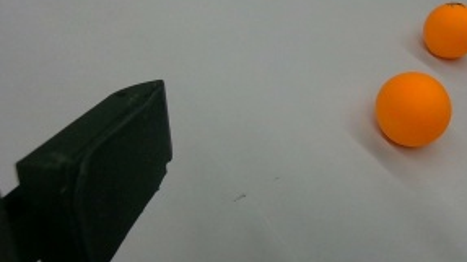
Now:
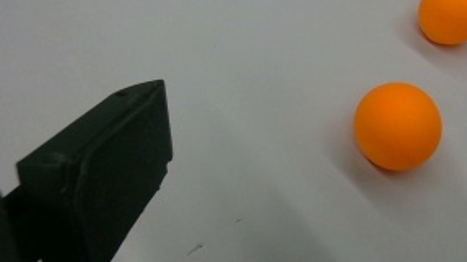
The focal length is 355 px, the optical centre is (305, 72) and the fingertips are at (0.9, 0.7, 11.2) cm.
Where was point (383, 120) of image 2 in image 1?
[402, 101]
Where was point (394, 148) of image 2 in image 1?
[413, 123]
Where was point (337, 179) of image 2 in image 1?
[360, 153]
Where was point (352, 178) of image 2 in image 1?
[372, 152]
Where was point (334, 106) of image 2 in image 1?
[354, 98]
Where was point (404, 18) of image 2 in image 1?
[410, 36]
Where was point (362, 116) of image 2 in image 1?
[384, 98]
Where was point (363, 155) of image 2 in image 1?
[382, 134]
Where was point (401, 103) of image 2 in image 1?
[418, 86]
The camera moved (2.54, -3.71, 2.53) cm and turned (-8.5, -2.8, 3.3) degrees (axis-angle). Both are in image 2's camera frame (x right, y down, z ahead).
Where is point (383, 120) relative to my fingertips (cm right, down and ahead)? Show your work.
Same point in image 1: (402, 101)
Lens distortion: small
Without the rotation = (402, 101) rotated by (8.5, 2.8, -3.3) degrees = (421, 42)
Shift in y = 42 − 120 = -78 px
Pixels from centre = 42 − 72 = -30 px
Depth = (focal length × move down − pixels from centre × move ahead) ÷ shift = (355 × (-3.71) − (-30) × 2.53) ÷ (-78) = (-1317.05 − (-75.9)) ÷ (-78) = -1241.15 ÷ (-78) = 15.9 cm
Right of the camera = (x − centre x) × depth ÷ focal length = (383 − 305) × 15.9 ÷ 355 = 3.5 cm
Down from the camera = (y − centre y) × depth ÷ focal length = (120 − 72) × 15.9 ÷ 355 = 2.1 cm
Offset = (right, down, depth) − fingertips = (3.5, 2.1, 15.9) − (0.9, 0.7, 11.2) = (2.6, 1.4, 4.7) cm
Would closing now pinch that exact spot? no
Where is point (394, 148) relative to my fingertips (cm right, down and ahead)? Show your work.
Same point in image 1: (413, 123)
Lens distortion: small
Without the rotation = (413, 123) rotated by (8.5, 2.8, -3.3) degrees = (432, 64)
Shift in y = 64 − 148 = -84 px
Pixels from centre = 64 − 72 = -8 px
Depth = (focal length × move down − pixels from centre × move ahead) ÷ shift = (355 × (-3.71) − (-8) × 2.53) ÷ (-84) = (-1317.05 − (-20.24)) ÷ (-84) = -1296.81 ÷ (-84) = 15.4 cm
Right of the camera = (x − centre x) × depth ÷ focal length = (394 − 305) × 15.4 ÷ 355 = 3.9 cm
Down from the camera = (y − centre y) × depth ÷ focal length = (148 − 72) × 15.4 ÷ 355 = 3.3 cm
Offset = (right, down, depth) − fingertips = (3.9, 3.3, 15.4) − (0.9, 0.7, 11.2) = (3.0, 2.6, 4.2) cm
Would closing now pinch that exact spot? no
